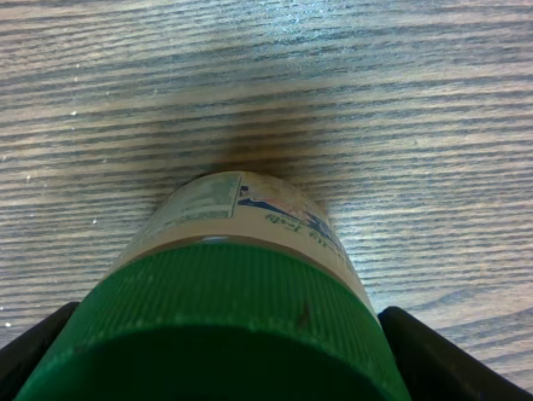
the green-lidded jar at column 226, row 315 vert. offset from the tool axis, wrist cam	Up: 3.2 centimetres
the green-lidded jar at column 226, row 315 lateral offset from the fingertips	Left: 0.2 centimetres
